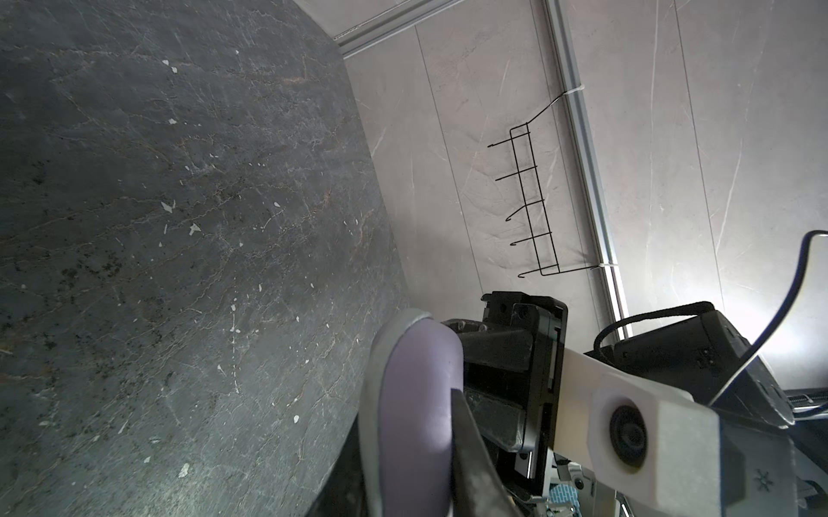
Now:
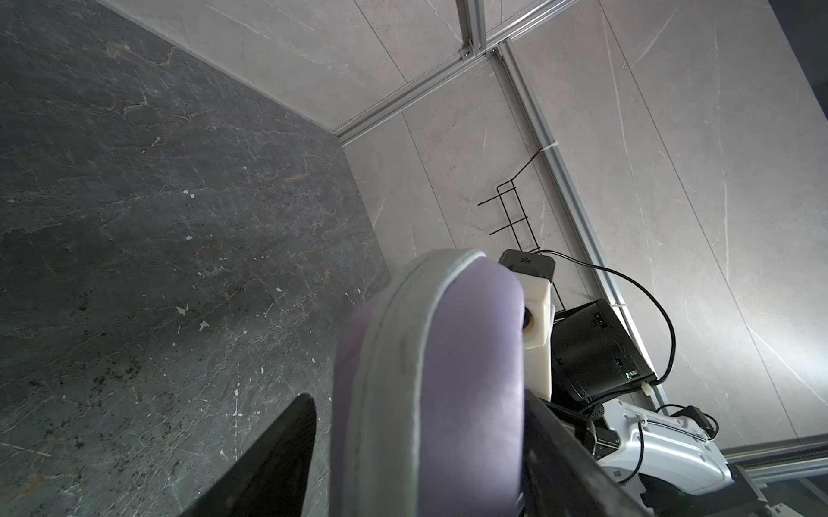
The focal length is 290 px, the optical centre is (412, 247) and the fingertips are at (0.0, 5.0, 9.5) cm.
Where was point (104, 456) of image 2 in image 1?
[83, 360]
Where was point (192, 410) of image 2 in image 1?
[184, 320]
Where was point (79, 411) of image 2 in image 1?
[45, 306]
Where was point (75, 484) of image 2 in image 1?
[49, 387]
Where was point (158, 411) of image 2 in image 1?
[145, 317]
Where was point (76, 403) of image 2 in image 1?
[41, 296]
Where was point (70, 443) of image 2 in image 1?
[37, 341]
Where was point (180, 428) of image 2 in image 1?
[172, 338]
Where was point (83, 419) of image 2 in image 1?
[51, 315]
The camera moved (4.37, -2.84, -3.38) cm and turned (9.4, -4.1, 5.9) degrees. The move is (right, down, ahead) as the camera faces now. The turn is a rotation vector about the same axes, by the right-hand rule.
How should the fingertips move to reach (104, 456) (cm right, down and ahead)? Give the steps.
Match in image 1: (83, 360)
Lens distortion: small, but non-square pixels can throw off triangulation
Depth ~ 20.1 cm
Right of the camera ~ -21.4 cm
Down from the camera ~ 13.6 cm
Offset = (right, down, depth) - fingertips = (-21.4, 13.6, 20.1) - (0.0, 5.0, 9.5) = (-21.4, 8.6, 10.6) cm
Would closing now pinch that exact spot? no
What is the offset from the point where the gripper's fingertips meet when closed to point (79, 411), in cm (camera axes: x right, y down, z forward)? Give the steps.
Match in image 1: (45, 306)
Lens distortion: small, but non-square pixels can throw off triangulation
Depth ~ 19.8 cm
Right of the camera ~ -22.8 cm
Down from the camera ~ 10.6 cm
Offset = (right, down, depth) - fingertips = (-22.8, 10.6, 19.8) - (0.0, 5.0, 9.5) = (-22.8, 5.6, 10.3) cm
Would closing now pinch that exact spot? no
